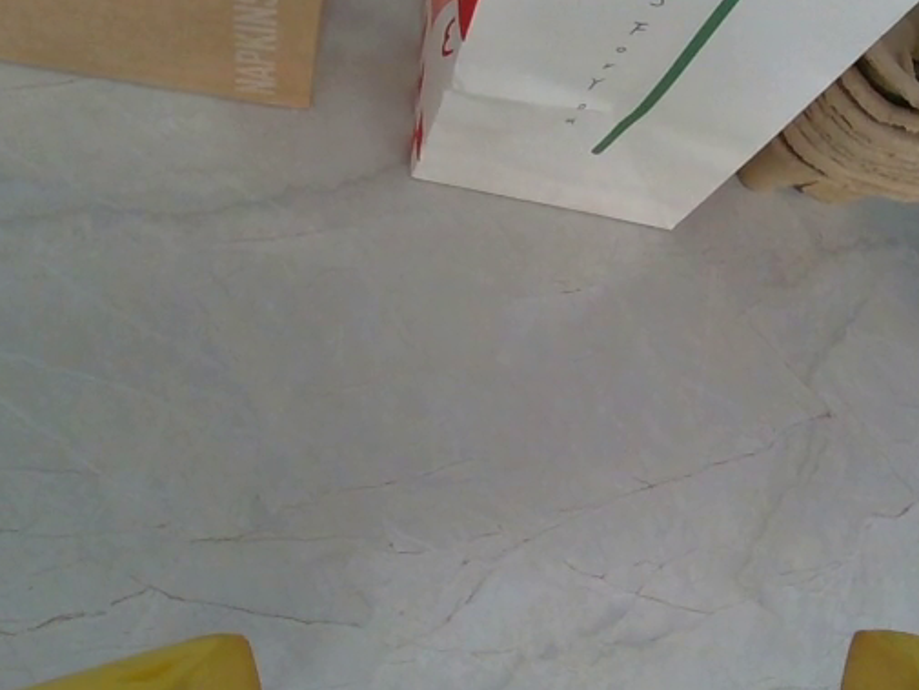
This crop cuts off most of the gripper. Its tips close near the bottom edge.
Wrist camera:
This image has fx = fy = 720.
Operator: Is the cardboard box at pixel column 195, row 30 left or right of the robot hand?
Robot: left
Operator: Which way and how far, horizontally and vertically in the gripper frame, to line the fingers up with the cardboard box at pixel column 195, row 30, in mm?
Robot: left: 106; up: 79
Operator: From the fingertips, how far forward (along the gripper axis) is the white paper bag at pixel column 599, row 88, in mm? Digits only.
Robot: 174
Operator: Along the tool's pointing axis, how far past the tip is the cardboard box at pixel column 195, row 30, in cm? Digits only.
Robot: 17.5
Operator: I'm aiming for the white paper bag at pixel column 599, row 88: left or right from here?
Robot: right
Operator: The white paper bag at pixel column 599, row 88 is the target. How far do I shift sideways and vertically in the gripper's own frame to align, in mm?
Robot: right: 17; up: 63
